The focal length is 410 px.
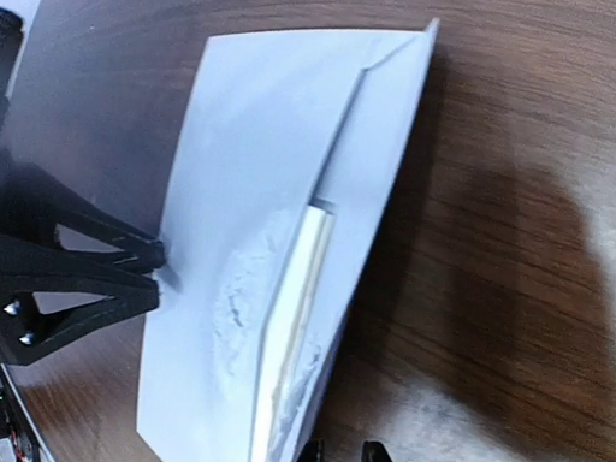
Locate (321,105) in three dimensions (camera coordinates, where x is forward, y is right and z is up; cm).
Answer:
(13.9, 0.5, 4.4)

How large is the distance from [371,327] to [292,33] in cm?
11.4

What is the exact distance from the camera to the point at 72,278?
13.7 centimetres

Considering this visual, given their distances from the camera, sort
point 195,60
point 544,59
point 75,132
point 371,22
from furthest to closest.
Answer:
point 75,132 > point 195,60 > point 371,22 > point 544,59

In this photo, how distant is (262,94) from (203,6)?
0.078 meters

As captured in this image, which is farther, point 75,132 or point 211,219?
point 75,132

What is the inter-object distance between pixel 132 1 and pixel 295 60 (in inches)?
6.89

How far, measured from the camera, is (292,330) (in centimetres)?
13.9

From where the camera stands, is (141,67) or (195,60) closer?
(195,60)

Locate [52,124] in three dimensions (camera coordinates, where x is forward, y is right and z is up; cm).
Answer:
(30.8, -22.9, 9.5)

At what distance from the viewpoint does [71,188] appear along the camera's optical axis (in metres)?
0.267

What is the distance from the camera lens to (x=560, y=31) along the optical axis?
93 millimetres

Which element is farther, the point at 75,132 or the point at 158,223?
the point at 75,132

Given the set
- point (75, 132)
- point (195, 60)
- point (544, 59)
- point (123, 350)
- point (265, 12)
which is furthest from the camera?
point (75, 132)

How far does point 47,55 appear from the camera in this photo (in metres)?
0.348

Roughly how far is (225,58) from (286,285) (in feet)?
0.346

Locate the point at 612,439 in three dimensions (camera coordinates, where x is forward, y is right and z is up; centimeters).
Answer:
(8.0, 8.4, -5.8)

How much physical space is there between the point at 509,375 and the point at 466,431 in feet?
0.074

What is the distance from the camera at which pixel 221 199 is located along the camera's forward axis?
0.546 feet

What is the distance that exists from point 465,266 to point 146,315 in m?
0.162

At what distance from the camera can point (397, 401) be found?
120 mm

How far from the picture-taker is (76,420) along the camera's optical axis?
0.886 feet

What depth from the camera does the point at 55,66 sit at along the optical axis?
32.2 centimetres
